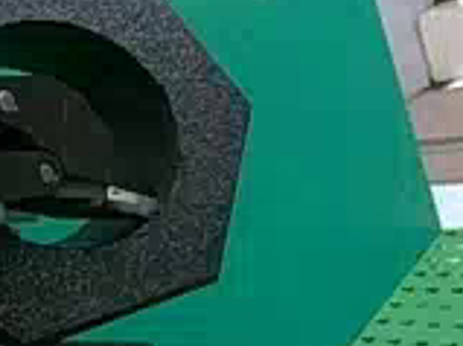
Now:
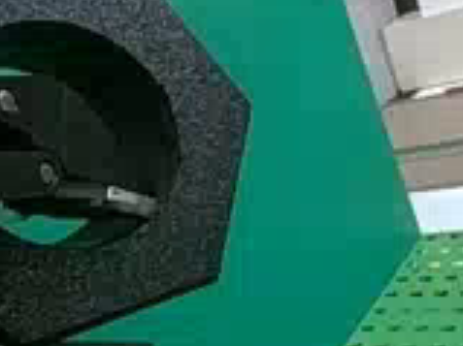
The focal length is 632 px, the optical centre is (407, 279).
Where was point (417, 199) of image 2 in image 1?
[440, 193]
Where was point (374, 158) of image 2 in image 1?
[394, 154]
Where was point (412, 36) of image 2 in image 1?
[447, 25]
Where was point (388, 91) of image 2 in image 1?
[419, 82]
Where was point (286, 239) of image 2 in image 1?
[304, 231]
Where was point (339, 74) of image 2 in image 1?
[364, 67]
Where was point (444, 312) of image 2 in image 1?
[457, 309]
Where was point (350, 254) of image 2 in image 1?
[368, 247]
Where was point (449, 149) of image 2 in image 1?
out of view
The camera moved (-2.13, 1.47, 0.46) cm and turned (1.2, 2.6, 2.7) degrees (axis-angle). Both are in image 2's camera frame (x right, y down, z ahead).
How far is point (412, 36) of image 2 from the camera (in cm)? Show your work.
Same point in image 1: (447, 25)
Lens distortion: small
Without the rotation = (447, 25) rotated by (-1.2, -2.6, -2.7) degrees = (406, 40)
Disparity in x = 406 - 412 = -6 px, too small to triangulate
Depth by eye ≈ 287.8 cm
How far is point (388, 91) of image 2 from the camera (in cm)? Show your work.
Same point in image 1: (419, 82)
Lens distortion: small
Without the rotation = (419, 82) rotated by (-1.2, -2.6, -2.7) degrees = (381, 97)
Disparity in x = 381 - 388 = -7 px, too small to triangulate
Depth by eye ≈ 298.9 cm
